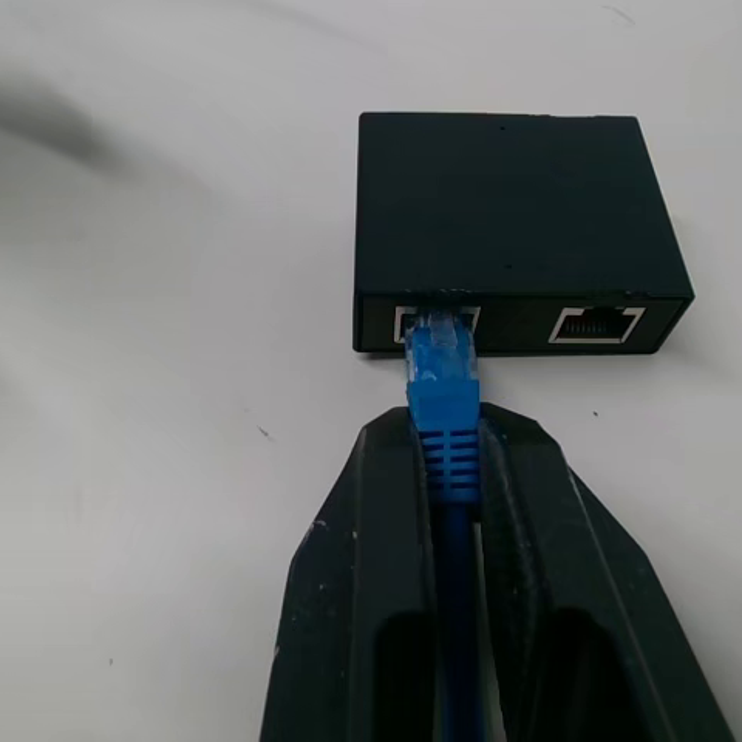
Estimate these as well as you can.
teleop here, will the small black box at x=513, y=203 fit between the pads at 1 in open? no
